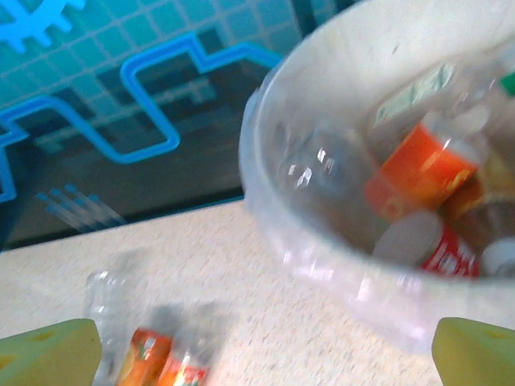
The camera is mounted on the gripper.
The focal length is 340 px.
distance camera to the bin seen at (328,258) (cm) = 18.6
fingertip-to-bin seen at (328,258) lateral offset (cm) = right: 3.6
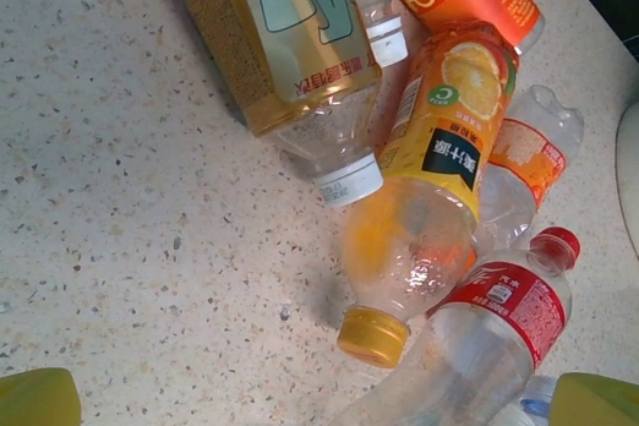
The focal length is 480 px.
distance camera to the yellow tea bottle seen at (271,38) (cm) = 18.5
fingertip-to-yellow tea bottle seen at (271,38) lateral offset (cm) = left: 1.7
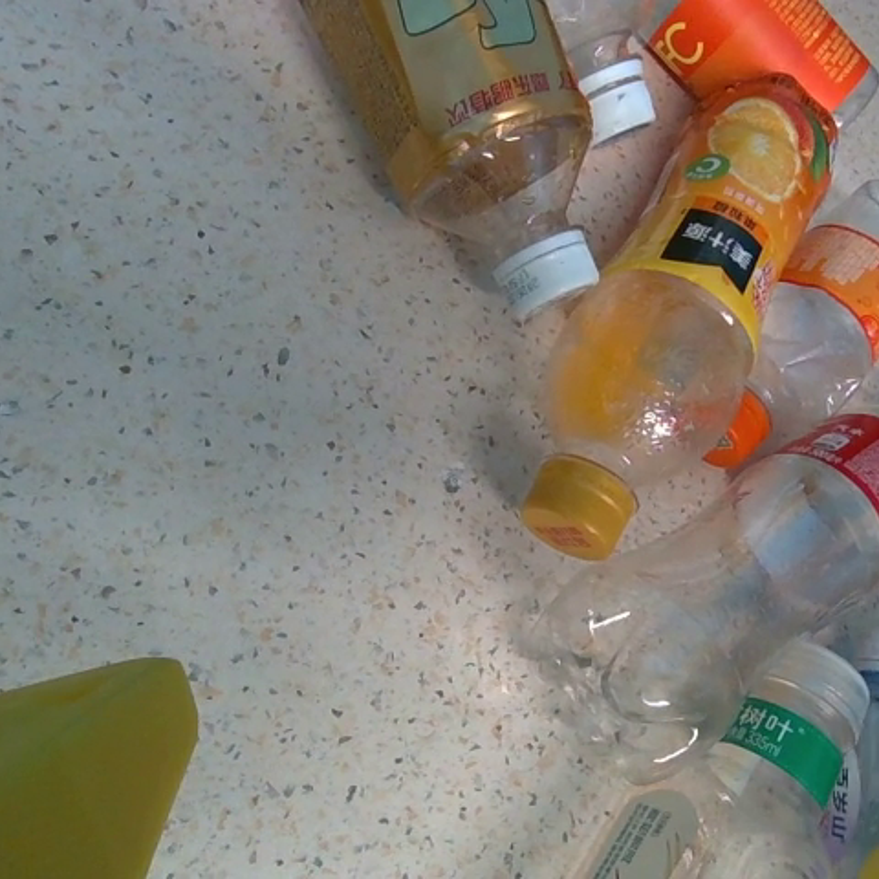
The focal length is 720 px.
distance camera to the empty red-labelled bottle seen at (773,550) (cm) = 22.5
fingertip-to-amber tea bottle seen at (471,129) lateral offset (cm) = left: 2.1
